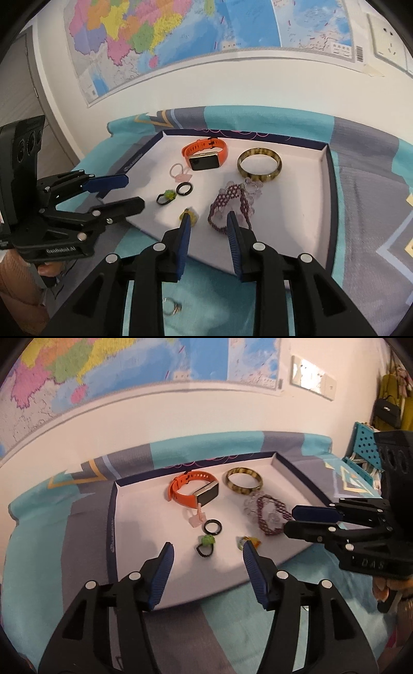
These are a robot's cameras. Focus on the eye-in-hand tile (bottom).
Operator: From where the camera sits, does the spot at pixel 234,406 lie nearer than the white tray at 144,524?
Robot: No
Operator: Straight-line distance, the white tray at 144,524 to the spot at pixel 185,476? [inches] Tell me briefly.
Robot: ~4 in
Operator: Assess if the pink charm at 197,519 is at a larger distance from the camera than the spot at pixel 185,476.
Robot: No
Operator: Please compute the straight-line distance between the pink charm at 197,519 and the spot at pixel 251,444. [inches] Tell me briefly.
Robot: 9 in or so.
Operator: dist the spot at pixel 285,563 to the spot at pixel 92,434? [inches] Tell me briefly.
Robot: Around 14 in.
